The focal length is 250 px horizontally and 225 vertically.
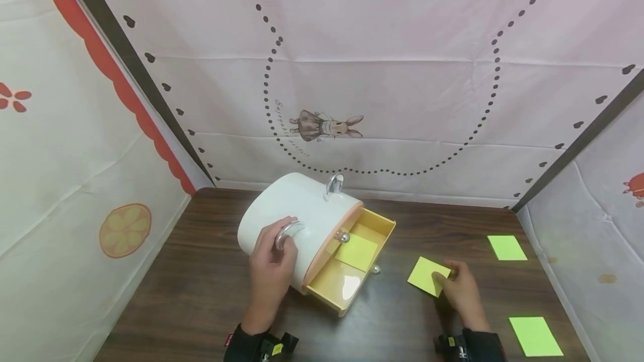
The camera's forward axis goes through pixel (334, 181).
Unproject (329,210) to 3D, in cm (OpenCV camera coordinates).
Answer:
(-0.9, 5.9, 44.8)

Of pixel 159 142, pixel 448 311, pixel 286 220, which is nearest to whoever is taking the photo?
pixel 286 220

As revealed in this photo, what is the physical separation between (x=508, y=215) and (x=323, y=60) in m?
0.708

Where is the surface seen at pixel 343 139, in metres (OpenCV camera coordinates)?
(0.021, -0.115, 0.612)

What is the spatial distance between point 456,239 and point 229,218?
64.7 centimetres

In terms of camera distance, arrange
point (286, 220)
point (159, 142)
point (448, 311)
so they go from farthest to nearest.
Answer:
1. point (159, 142)
2. point (448, 311)
3. point (286, 220)

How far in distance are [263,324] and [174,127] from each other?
1.743 feet

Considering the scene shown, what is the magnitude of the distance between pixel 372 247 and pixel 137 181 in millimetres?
555

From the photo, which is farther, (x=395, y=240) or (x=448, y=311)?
(x=395, y=240)

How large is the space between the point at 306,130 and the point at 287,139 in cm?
5.9

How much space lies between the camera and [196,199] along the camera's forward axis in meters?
0.770

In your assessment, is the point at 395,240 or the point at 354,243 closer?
the point at 354,243

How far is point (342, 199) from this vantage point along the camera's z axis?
481 mm

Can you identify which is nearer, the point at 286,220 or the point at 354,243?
the point at 286,220

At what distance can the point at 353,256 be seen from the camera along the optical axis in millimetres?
542

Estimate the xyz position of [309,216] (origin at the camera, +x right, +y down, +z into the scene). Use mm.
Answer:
(-44, 70, 436)

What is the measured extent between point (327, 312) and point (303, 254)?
23.9 cm

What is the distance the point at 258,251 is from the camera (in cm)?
37.2

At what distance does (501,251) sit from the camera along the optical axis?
2.094ft

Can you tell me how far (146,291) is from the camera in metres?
0.584

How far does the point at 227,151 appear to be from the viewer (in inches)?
26.03

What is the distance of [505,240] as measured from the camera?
2.168 ft

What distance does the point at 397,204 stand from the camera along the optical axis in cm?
80.4
